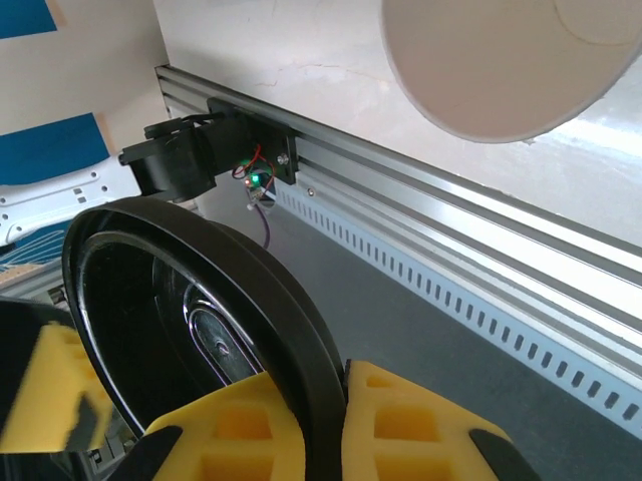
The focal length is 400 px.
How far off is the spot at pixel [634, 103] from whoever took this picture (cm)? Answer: 18.5cm
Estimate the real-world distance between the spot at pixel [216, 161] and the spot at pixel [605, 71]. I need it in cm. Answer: 40.7cm
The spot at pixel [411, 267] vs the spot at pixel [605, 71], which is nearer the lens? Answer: the spot at pixel [605, 71]
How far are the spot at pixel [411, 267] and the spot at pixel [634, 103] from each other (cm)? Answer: 21.4cm
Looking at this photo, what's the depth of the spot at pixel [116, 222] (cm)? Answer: 8.2cm
